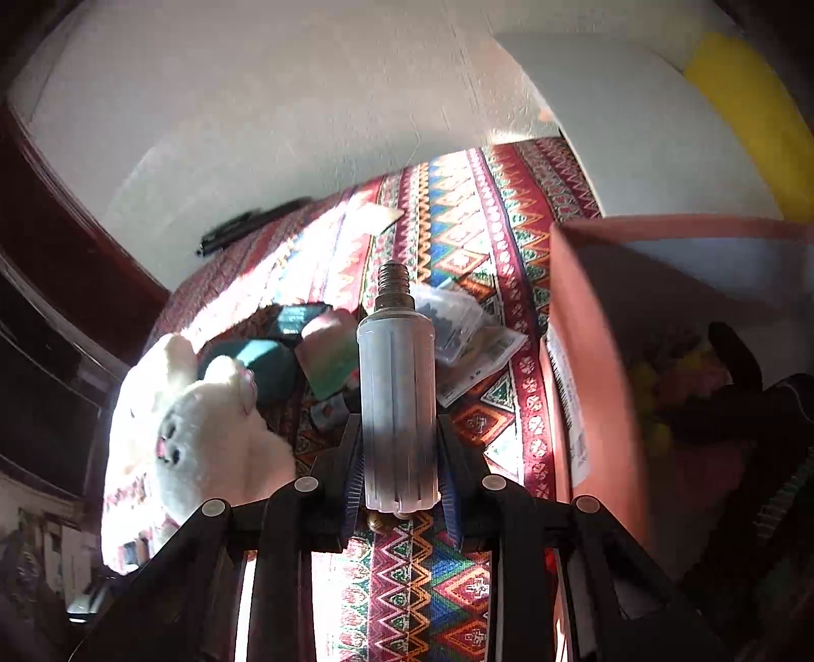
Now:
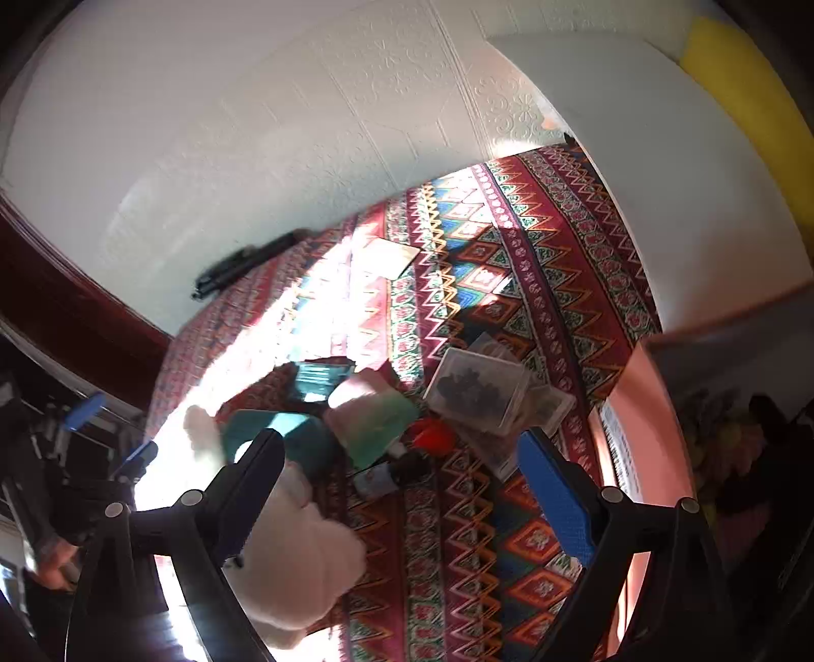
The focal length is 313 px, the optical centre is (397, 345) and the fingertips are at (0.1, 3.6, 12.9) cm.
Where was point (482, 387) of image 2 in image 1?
[437, 321]
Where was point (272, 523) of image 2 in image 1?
[215, 423]
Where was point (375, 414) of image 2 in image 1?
[338, 350]
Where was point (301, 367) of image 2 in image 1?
[283, 310]
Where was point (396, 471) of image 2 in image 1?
[349, 400]
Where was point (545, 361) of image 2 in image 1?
[502, 306]
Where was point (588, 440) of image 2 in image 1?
[539, 380]
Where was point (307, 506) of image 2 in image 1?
[251, 414]
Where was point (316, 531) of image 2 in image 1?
[253, 437]
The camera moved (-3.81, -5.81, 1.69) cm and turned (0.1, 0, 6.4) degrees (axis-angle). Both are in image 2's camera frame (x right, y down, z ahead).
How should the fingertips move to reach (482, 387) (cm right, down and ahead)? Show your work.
In image 1: (437, 321)
Lens distortion: small
Without the rotation = (437, 321) rotated by (-0.1, 0, -6.4) degrees = (434, 317)
Shift in y = 317 - 387 = -70 px
Pixels from centre = 317 - 345 = -28 px
Depth = (focal length * move down - pixels from centre * move ahead) / shift = (313 * (-5.81) - (-28) * 1.69) / (-70) = (-1818.53 - (-47.32)) / (-70) = -1771.21 / (-70) = 25.3 cm
Right of the camera ≈ 7.1 cm
Down from the camera ≈ 3.5 cm
Offset = (right, down, depth) - fingertips = (7.1, 3.5, 25.3) - (0.1, 3.6, 12.9) = (7.0, -0.1, 12.4) cm
Would the fingertips close on that exact spot? no
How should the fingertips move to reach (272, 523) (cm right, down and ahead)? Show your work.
In image 1: (215, 423)
Lens distortion: too large to triangulate
Estimated depth ≈ 16.6 cm
Right of the camera ≈ -8.0 cm
Down from the camera ≈ 11.5 cm
Offset = (right, down, depth) - fingertips = (-8.0, 11.5, 16.6) - (0.1, 3.6, 12.9) = (-8.1, 7.9, 3.7) cm
Would the fingertips close on that exact spot? no
